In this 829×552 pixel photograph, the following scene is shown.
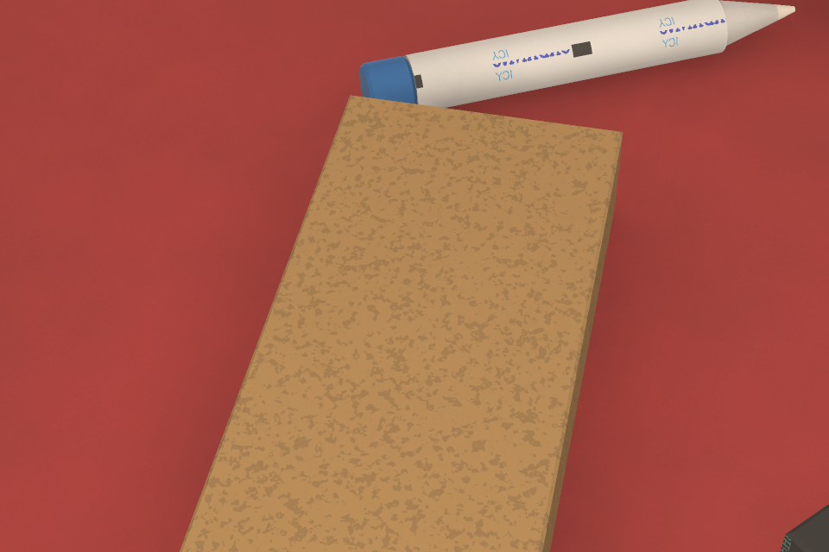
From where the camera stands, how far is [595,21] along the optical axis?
1.447 ft

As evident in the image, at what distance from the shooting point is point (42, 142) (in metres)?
0.437

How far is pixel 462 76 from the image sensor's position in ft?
1.414

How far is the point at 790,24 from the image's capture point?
465 mm

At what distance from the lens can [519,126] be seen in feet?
1.287

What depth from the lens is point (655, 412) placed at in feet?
1.209

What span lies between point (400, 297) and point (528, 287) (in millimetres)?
30

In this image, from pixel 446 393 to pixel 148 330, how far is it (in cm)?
9.4

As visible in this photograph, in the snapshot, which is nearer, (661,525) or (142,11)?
(661,525)

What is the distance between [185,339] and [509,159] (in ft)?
0.311

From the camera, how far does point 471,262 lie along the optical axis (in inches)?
14.21

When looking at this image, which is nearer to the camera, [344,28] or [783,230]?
[783,230]

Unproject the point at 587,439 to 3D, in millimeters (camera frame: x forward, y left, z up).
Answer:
(364, -42, -40)

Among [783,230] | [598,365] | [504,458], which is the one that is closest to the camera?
[504,458]

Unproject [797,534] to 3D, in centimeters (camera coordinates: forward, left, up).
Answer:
(25.5, -6.5, -4.4)

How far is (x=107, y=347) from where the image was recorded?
38.6cm

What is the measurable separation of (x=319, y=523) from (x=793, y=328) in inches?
5.59
